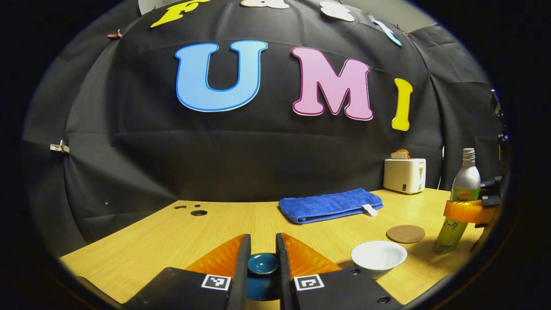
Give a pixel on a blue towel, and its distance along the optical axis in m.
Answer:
(328,205), 0.475 m

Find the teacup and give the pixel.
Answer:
(379, 256)

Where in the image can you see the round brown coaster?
(406, 233)

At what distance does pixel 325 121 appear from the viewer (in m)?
0.570

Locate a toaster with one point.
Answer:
(404, 175)

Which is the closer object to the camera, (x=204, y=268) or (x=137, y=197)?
(x=204, y=268)

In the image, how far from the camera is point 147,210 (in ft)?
1.551

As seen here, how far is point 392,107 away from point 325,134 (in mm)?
418

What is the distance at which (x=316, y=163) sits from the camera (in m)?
0.607

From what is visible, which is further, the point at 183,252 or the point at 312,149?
the point at 312,149

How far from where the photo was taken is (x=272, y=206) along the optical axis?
56.1 centimetres

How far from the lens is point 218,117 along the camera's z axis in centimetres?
49.7

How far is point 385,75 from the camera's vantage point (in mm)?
558

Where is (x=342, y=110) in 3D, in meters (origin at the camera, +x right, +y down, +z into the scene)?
(0.258, -0.195, 0.570)

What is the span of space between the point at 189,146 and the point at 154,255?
41.3cm

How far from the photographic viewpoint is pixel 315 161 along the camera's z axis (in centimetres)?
60.5

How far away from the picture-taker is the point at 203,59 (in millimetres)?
426

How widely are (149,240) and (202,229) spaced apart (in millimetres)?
142

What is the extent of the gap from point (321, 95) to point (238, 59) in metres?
0.325

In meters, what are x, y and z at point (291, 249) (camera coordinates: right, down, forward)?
(0.013, 0.079, 0.102)

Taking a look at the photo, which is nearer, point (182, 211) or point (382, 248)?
point (382, 248)

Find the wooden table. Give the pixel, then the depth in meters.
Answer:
(182, 239), 0.266 meters
